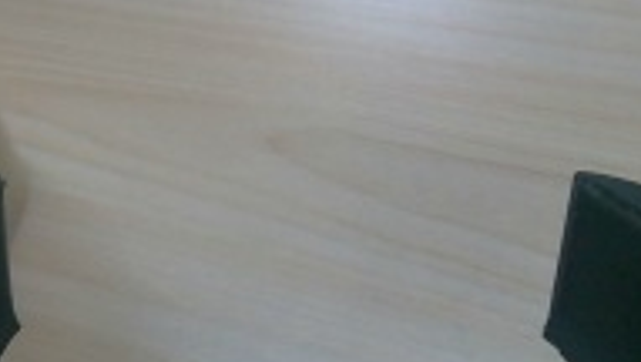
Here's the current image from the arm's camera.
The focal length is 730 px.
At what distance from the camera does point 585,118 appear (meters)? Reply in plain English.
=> Somewhere near 0.198 metres.
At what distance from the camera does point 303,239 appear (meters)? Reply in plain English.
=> Somewhere near 0.177 metres.
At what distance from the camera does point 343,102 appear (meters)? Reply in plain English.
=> Somewhere near 0.202 metres.
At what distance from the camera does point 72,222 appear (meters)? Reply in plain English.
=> Somewhere near 0.179 metres.
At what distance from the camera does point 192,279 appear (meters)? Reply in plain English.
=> Somewhere near 0.171 metres.
